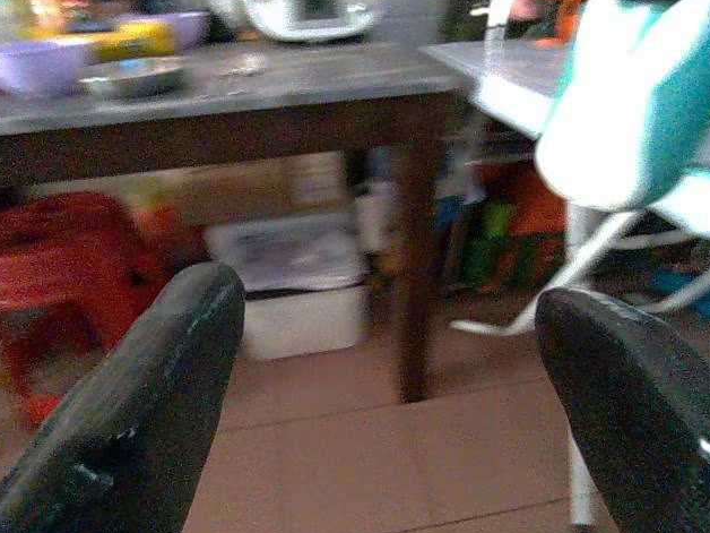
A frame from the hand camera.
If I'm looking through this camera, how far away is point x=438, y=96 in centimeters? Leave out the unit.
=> 63.0
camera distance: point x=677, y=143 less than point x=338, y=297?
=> yep
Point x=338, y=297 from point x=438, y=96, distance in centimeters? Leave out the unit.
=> 54.3
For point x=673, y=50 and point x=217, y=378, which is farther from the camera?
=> point x=673, y=50
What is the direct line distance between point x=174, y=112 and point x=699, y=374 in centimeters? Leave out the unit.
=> 62.3
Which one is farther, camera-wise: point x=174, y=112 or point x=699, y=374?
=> point x=174, y=112
